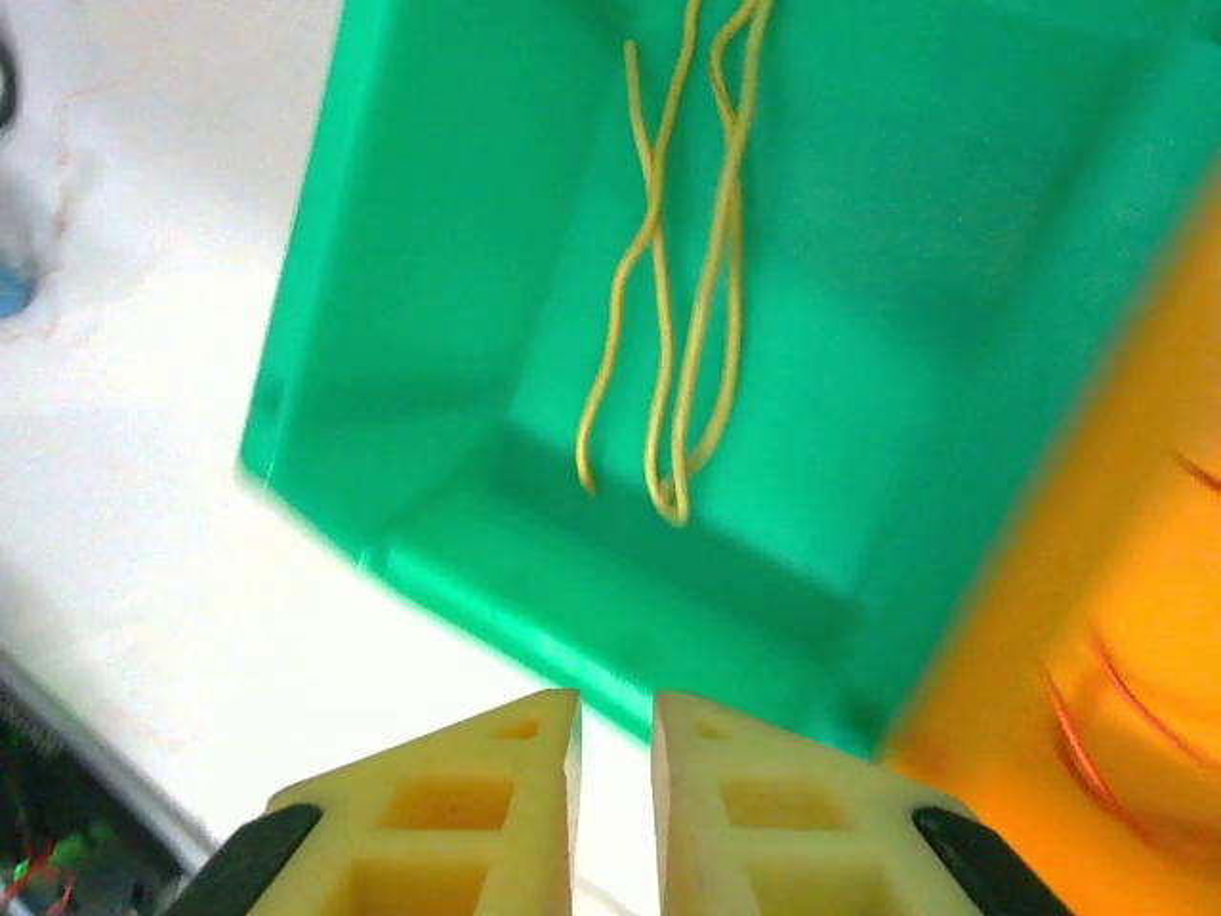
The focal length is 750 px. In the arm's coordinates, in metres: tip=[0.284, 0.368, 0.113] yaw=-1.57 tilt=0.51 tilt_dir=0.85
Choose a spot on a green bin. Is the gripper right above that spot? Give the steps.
Green bin: at (973, 176)
Going straight down, the gripper lands at: (767, 549)
Gap right in the image ~ 0.039 m
Gap up in the image ~ 0.083 m
Image right, in the arm's axes = (cos(yaw), sin(yaw)) = (cos(-1.57), sin(-1.57)) = (0.001, -1.000)
Image up, in the arm's axes = (-sin(yaw), cos(yaw)) = (1.000, 0.001)
Move = gap right * image right + gap up * image up = 0.039 * (0.001, -1.000) + 0.083 * (1.000, 0.001) = (0.083, -0.039) m
Target = tip + move = (0.284, 0.368) + (0.083, -0.039) = (0.367, 0.329) m
Length of the move = sqrt(0.083**2 + (-0.039)**2) = 0.092 m
Lined up (within 0.02 m)? 0.092 >= 0.02, so no
